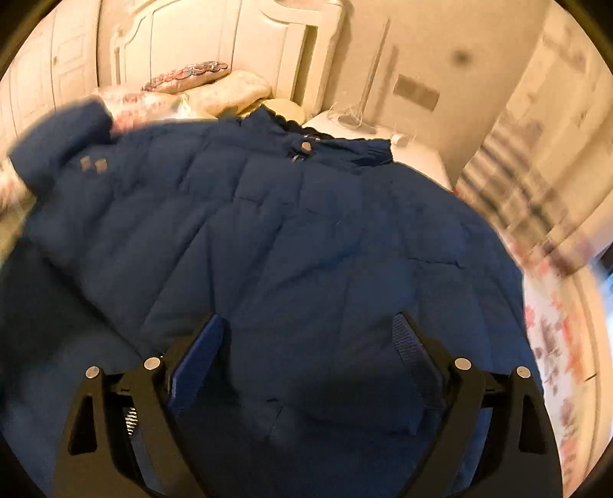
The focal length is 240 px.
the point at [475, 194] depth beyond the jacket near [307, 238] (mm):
421
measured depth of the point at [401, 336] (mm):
103
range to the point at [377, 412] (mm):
97
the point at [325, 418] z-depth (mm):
95
